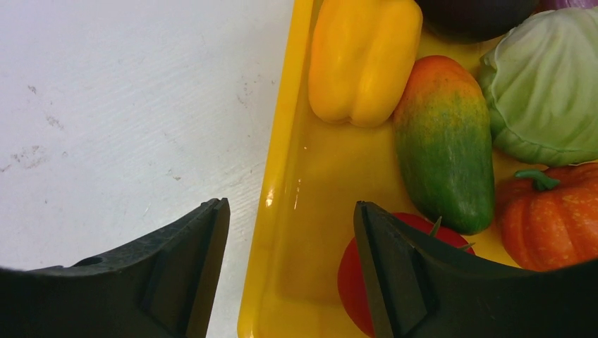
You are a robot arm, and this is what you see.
Query: Which piece, right or left, would the tomato at (x=350, y=277) land in if the picture were sliced top to bottom at a point between the green-orange fruit at (x=441, y=112) and the tomato at (x=350, y=277)? Format: JSON
Result: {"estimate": "left"}
Query: If the green-orange fruit at (x=441, y=112) were in the middle of the frame, which direction, left or right, would the camera turn to put the tomato at (x=350, y=277) there instead? Format: JSON
Result: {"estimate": "left"}
